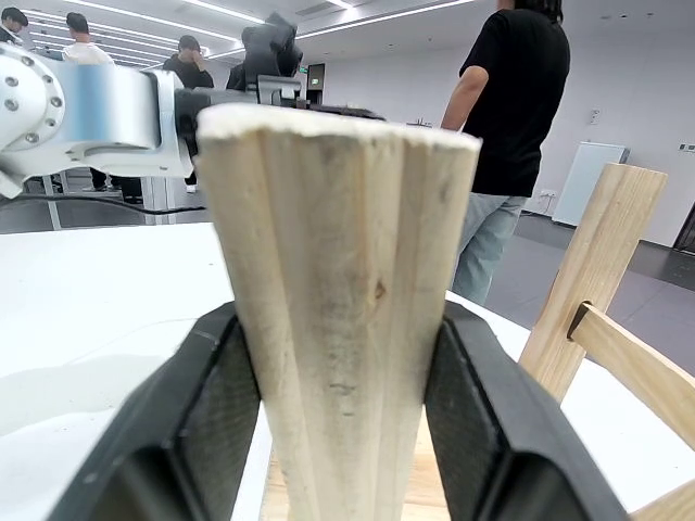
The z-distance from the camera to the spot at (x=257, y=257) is 6.4 cm.
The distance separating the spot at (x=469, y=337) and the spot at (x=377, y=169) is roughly 3.8 cm.
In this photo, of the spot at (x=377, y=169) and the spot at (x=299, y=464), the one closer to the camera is the spot at (x=377, y=169).
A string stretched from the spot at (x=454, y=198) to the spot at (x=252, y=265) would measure 4.1 cm.
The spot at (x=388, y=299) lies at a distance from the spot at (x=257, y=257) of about 2.8 cm.
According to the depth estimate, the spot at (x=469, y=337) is 6.8 cm from the camera.
